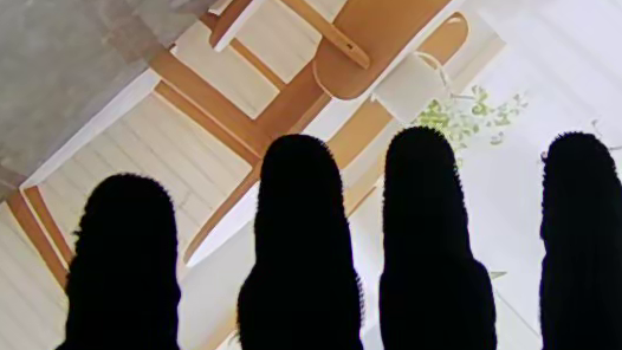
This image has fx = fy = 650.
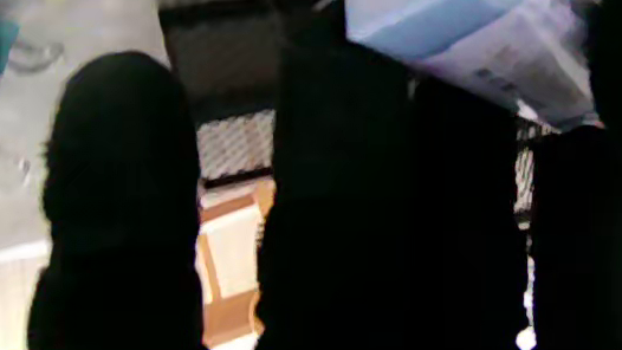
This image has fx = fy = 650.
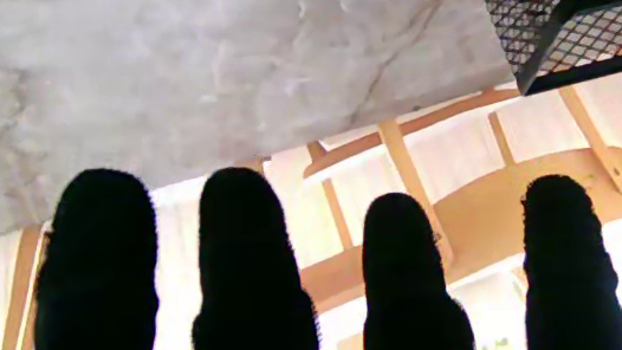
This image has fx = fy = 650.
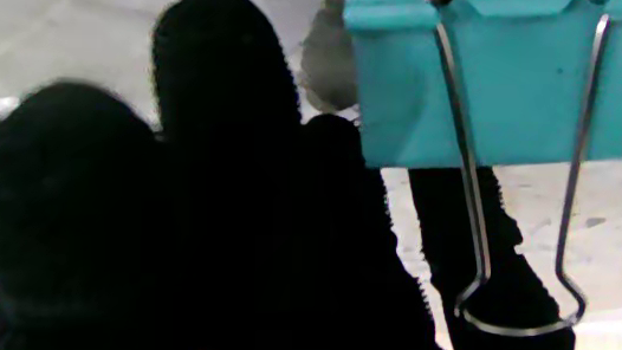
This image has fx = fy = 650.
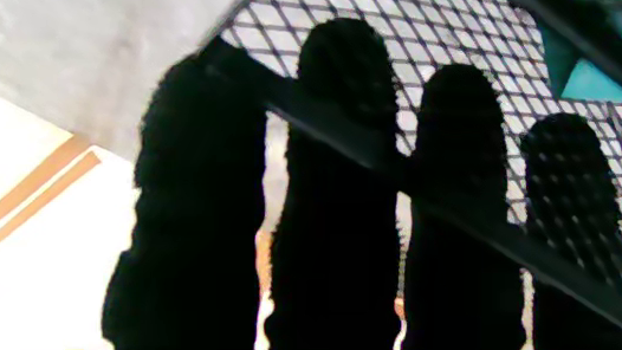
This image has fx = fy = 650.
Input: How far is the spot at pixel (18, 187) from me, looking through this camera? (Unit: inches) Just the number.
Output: 17.6
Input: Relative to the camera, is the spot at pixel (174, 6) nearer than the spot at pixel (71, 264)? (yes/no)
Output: yes
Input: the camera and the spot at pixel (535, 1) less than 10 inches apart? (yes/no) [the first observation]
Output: no
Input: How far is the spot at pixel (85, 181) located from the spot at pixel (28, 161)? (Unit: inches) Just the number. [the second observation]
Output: 10.9
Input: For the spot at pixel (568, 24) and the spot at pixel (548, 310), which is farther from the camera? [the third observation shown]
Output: spot at pixel (568, 24)
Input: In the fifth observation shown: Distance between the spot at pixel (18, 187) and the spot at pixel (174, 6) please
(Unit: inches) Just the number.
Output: 8.7
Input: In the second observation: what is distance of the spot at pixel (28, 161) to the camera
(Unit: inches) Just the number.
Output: 13.8
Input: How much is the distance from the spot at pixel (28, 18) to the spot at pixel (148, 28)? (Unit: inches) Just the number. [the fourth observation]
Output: 0.7
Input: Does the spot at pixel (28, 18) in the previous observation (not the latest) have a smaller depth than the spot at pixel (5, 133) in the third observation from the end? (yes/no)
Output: yes
